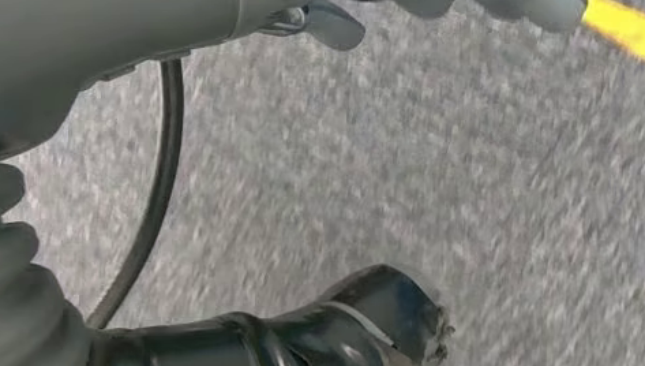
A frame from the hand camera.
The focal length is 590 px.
spatial distance the surface at (600,320) to the surface at (71,182): 79.5 cm
closer to camera (the surface at (71,182) vs the surface at (499,144)): the surface at (499,144)
distance from camera to the surface at (615,182): 58.5 cm
the surface at (302,230) depth from viewpoint: 77.6 cm
the surface at (562,47) depth (from camera): 63.4 cm
the surface at (514,40) compared to the surface at (600,320), nearer: the surface at (600,320)
